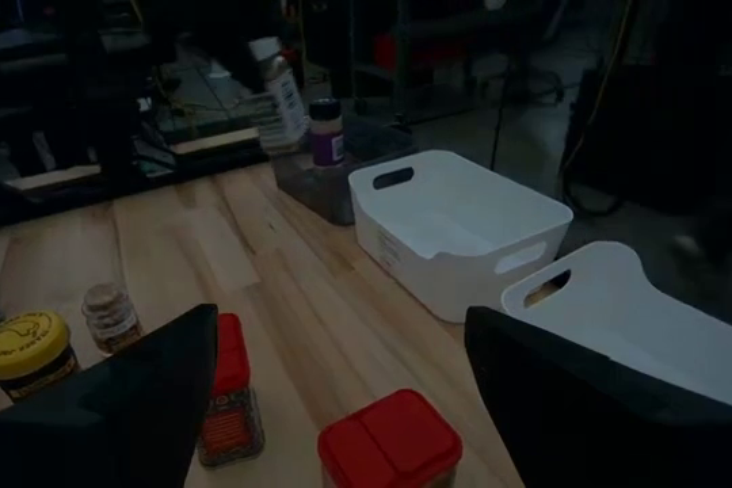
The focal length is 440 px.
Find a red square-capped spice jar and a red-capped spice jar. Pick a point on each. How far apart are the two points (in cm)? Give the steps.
Red square-capped spice jar: pixel (392, 448), depth ~ 21.6 cm
Red-capped spice jar: pixel (232, 434), depth ~ 28.5 cm
Difference in the image plane ~ 9.3 cm
Depth difference = 28.5 - 21.6 = 6.9 cm
Total distance = sqrt(difference in the image plane**2 + depth difference**2) = sqrt(9.3**2 + 6.9**2) = 11.6 cm
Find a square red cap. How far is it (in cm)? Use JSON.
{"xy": [232, 361], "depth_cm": 27.2}
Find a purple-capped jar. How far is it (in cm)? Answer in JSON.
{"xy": [326, 110], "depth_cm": 61.4}
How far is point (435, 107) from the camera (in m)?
3.360
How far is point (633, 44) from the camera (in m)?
2.285
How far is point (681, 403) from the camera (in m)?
0.061
